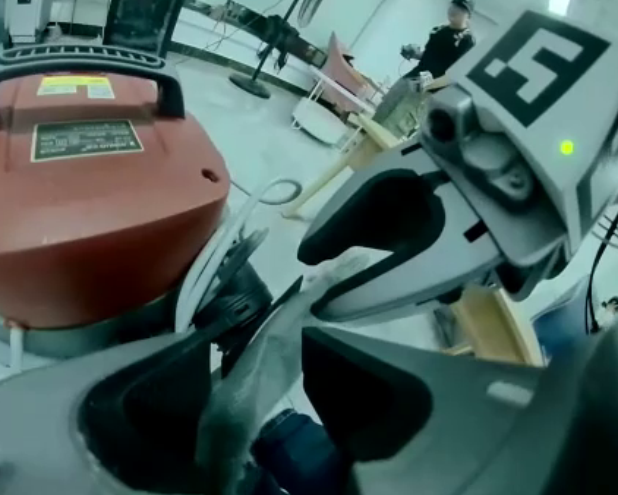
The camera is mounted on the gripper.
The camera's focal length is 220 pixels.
Relative to the camera, the red vacuum cleaner seen at column 75, row 196 sits at a depth of 58 millimetres.
Along the optical axis, point column 259, row 56 lies beyond point column 298, row 391 by 1227 millimetres.
The distance between the lens and point column 254, row 179 is 915 millimetres.
The estimated depth of point column 450, row 135 from the camera is 104 millimetres.
Of point column 388, row 142 and point column 220, row 101, the more remote from the camera is point column 220, row 101.
Point column 399, row 54 lies at roughly 2661 millimetres from the camera.
The Euclidean distance from the red vacuum cleaner seen at column 75, row 196 to point column 254, row 179 measures 912 millimetres.
